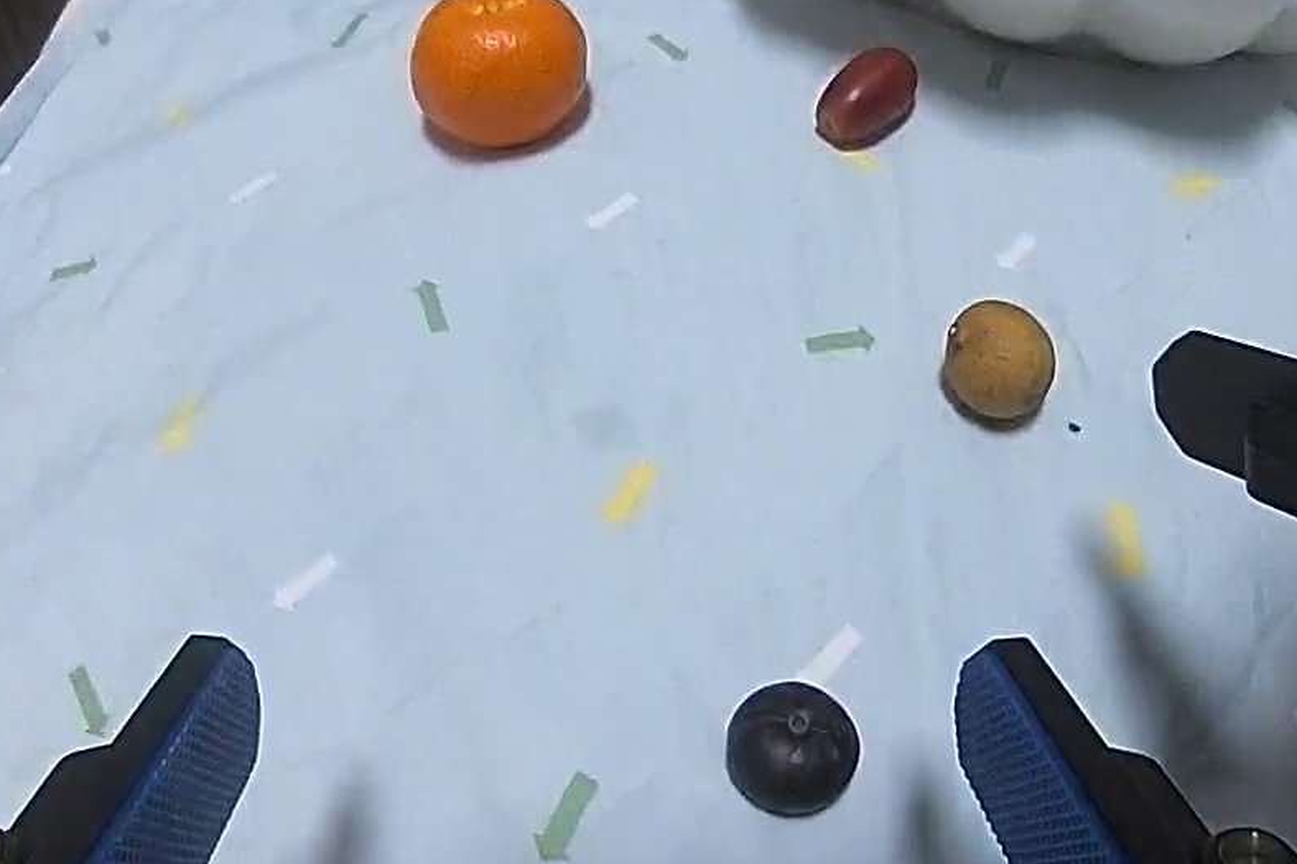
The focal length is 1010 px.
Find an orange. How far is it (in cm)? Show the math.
Pixel: (501, 56)
Endpoints: (410, 65), (586, 65)
Size in the image = 586 - 410 = 176 px
Actual size: about 4.4 cm
Depth = focal length * actual size / size in the image = 1010 * 4.4 / 176 = 25.2 cm
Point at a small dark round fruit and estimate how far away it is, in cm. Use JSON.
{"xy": [794, 747], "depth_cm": 14.4}
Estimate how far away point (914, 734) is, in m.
0.155
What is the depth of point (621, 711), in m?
0.162
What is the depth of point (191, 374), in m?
0.215
